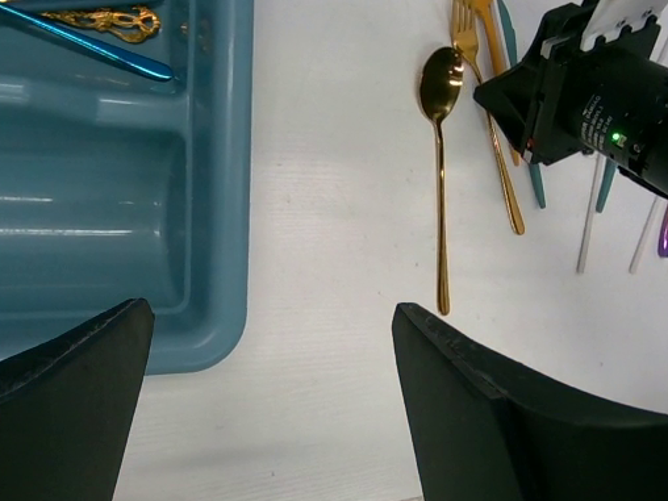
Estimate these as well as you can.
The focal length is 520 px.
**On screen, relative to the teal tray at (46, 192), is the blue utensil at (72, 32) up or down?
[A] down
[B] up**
[B] up

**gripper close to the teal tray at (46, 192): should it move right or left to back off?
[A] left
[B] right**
[B] right

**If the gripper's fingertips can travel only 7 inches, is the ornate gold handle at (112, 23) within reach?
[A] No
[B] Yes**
[A] No

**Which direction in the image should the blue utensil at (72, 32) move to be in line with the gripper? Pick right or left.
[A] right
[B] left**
[A] right

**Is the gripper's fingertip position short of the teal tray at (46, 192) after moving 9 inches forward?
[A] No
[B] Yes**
[A] No

